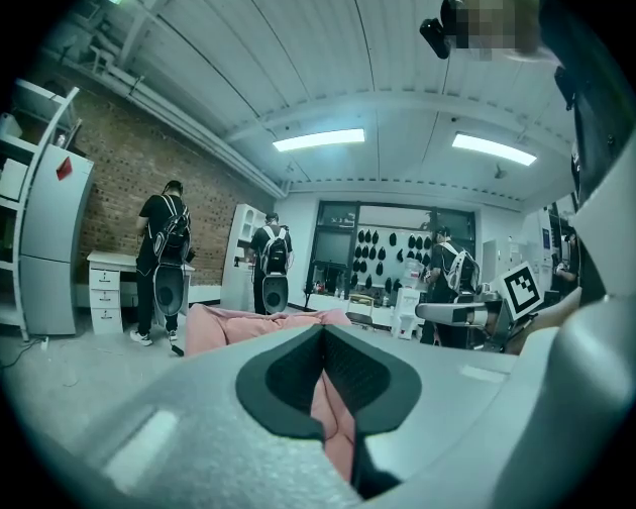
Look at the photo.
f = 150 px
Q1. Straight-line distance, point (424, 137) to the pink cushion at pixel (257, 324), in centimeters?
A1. approximately 255.8 centimeters

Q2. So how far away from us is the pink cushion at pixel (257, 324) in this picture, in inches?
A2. approximately 19.1 inches

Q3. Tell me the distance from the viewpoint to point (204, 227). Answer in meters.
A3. approximately 2.106 meters

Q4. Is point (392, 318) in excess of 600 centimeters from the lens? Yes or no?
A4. no

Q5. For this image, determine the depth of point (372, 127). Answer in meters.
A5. approximately 1.525 meters

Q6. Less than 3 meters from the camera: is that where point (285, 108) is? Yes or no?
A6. yes

